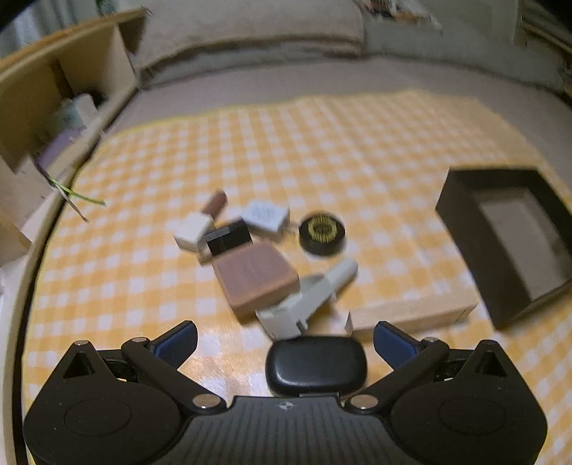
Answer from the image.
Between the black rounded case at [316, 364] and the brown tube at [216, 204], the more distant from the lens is the brown tube.
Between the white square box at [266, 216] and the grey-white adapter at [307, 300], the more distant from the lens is the white square box.
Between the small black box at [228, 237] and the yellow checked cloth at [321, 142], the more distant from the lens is the yellow checked cloth.
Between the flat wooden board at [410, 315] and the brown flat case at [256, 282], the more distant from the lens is the brown flat case.
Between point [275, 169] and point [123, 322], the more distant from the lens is point [275, 169].
